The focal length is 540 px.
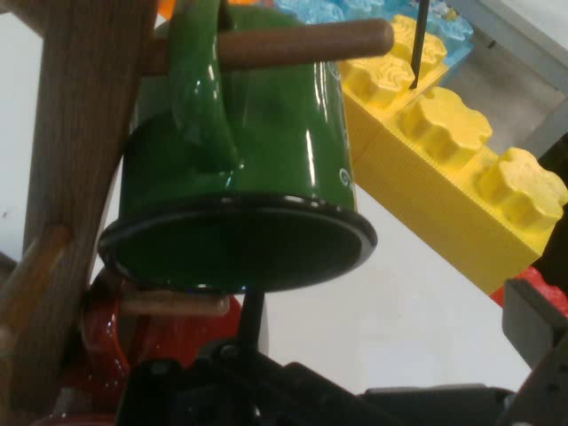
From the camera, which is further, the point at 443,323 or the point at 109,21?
the point at 443,323

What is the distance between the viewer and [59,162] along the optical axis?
154 mm

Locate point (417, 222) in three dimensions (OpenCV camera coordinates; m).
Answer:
(0.216, 0.017, 0.876)

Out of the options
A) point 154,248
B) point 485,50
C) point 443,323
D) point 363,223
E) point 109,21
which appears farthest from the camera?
point 485,50

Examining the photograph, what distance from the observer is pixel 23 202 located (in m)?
0.401

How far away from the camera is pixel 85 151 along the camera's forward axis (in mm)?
150

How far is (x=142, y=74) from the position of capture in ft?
0.453

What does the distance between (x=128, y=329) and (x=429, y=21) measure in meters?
0.963

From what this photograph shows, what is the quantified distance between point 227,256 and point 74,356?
0.097 meters

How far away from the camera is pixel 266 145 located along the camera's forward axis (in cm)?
15.3

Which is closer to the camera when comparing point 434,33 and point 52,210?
point 52,210

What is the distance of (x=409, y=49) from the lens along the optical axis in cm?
92.0

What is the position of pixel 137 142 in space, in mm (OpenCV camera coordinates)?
(-45, -21, 163)

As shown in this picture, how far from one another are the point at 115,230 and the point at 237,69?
0.057m

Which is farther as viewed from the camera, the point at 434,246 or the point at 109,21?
the point at 434,246

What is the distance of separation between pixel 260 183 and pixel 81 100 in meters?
0.050

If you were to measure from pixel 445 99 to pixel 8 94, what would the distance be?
627 mm

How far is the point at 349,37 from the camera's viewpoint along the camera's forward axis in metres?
0.132

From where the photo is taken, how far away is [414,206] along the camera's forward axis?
0.864 metres

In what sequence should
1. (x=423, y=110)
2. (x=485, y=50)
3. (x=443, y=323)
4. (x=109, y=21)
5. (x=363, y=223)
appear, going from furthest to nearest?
(x=485, y=50) → (x=423, y=110) → (x=443, y=323) → (x=363, y=223) → (x=109, y=21)

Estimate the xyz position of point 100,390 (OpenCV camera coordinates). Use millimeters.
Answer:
(-76, 74, 222)

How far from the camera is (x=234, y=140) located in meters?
0.150

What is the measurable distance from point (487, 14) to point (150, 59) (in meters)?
1.186
